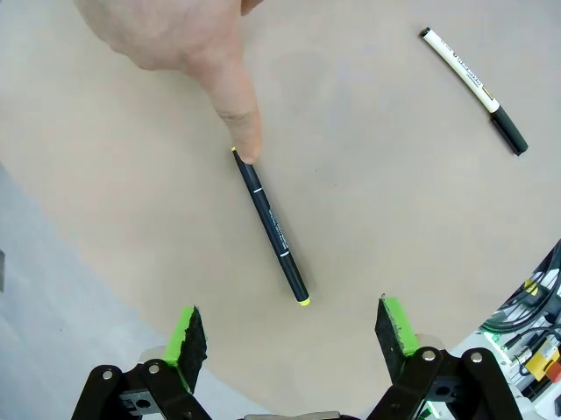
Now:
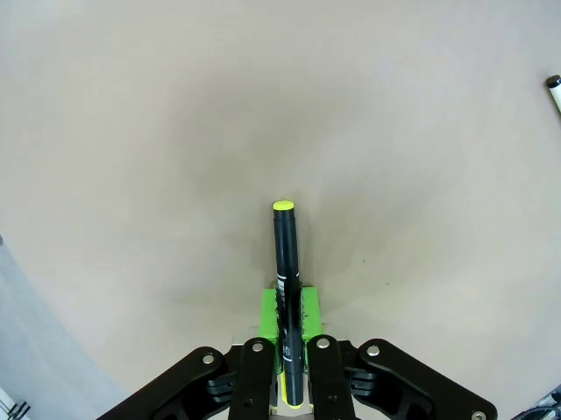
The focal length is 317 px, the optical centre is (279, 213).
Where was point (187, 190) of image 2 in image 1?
[193, 147]
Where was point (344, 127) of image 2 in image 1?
[284, 91]
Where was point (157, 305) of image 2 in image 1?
[179, 238]
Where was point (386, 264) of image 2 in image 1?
[330, 173]
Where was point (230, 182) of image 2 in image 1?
[221, 136]
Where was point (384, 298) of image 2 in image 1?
[336, 199]
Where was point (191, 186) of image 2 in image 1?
[196, 144]
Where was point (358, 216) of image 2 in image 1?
[304, 144]
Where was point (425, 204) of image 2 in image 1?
[346, 129]
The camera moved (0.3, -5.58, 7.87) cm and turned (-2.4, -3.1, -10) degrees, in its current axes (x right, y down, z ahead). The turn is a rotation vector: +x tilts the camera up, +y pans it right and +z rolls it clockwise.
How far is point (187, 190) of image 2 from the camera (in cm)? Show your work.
Match in image 1: (193, 147)
Lens distortion: small
Without the rotation = (193, 147) rotated by (2.4, 3.1, 10) degrees = (224, 121)
Shift in y = 121 - 190 = -69 px
Pixels from centre = 121 - 213 = -92 px
Depth = (focal length * move down - pixels from centre * move ahead) / shift = (317 * (-5.58) - (-92) * 7.87) / (-69) = (-1768.86 - (-724.04)) / (-69) = -1044.82 / (-69) = 15.1 cm
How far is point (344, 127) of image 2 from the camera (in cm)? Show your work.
Match in image 1: (284, 91)
Lens distortion: too large to triangulate
Depth: about 13.1 cm
